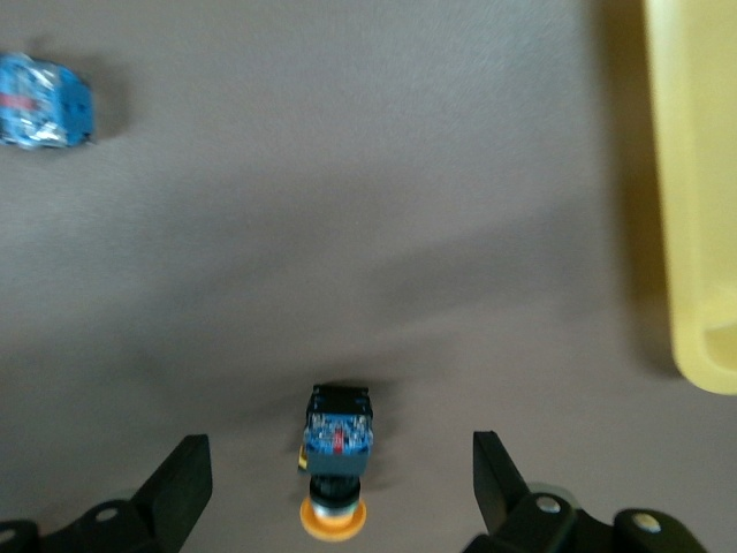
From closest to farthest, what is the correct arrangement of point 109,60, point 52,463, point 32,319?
point 109,60
point 32,319
point 52,463

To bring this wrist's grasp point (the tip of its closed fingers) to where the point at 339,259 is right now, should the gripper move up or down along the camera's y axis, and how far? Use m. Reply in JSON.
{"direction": "up", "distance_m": 0.069}

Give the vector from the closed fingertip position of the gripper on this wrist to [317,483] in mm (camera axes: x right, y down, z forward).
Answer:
(-19, 54, 83)

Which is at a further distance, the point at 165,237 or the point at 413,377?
the point at 413,377

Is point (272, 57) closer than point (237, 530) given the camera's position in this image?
Yes

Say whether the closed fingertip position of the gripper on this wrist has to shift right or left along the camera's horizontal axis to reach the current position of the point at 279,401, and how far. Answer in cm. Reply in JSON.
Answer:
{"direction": "left", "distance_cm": 4.3}

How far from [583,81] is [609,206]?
6.3 cm

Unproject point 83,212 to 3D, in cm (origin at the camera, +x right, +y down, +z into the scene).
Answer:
(-14.5, -3.3, 22.2)

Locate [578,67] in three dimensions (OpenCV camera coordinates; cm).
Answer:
(9.7, -9.9, 20.6)

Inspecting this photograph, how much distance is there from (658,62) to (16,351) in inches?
13.64

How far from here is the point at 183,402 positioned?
0.846 feet

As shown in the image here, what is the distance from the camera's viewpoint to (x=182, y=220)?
22.5cm

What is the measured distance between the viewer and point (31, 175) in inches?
8.52

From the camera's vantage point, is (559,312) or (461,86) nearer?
(461,86)

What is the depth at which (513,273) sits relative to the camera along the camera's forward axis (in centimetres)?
23.8

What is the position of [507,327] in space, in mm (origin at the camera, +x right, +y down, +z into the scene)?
(76, 28, 248)

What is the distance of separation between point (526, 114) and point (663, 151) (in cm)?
6.1

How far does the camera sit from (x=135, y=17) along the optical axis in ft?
0.646

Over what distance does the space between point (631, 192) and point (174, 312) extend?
0.812ft

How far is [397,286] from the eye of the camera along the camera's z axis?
239 millimetres

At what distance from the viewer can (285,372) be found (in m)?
0.254

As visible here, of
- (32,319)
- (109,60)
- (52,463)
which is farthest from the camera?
(52,463)

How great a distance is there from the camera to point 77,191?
0.219 meters

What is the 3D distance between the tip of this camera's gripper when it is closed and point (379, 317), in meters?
0.091

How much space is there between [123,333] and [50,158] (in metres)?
0.095

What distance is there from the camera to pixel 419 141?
0.216m

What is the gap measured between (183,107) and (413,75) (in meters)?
0.109
